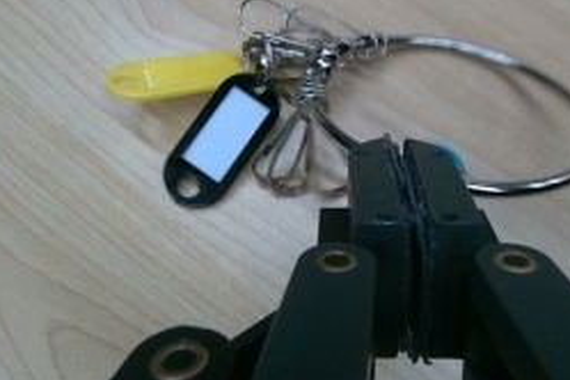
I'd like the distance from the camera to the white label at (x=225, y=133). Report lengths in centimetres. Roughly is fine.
It's about 16 centimetres away.
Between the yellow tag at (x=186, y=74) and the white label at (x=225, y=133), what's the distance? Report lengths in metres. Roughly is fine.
Best guess: 0.03 metres.
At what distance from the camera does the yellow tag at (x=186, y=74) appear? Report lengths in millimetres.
About 168 millimetres from the camera.
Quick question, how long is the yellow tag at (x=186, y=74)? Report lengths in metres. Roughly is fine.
close to 0.04 metres
